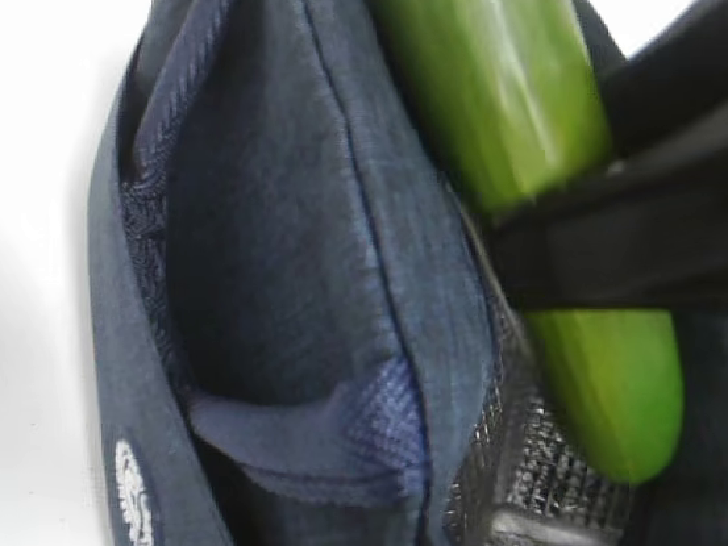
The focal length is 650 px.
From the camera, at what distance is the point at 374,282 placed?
106 mm

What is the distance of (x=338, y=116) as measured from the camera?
11.1cm

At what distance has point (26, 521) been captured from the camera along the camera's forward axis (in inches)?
11.00

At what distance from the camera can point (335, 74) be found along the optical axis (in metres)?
0.113

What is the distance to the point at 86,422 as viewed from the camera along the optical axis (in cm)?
29.6

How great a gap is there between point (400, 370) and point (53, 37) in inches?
12.69

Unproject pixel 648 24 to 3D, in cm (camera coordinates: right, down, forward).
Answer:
(20.5, -18.0, 46.3)

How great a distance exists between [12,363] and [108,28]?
0.182 m

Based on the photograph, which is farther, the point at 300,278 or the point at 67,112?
the point at 67,112

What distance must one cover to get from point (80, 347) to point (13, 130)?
113 mm

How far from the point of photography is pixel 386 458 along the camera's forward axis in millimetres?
99

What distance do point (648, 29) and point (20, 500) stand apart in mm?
478

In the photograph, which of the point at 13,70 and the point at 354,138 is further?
the point at 13,70

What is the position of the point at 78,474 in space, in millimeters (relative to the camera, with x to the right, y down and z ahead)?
(-124, 87, 289)

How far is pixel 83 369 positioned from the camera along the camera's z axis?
30.1cm

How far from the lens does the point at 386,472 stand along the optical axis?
0.099m

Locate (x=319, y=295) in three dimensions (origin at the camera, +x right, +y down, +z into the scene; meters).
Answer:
(-0.008, 0.004, 0.119)

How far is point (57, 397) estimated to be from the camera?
0.967 ft

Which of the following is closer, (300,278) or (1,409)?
(300,278)

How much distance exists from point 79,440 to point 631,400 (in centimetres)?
24.2
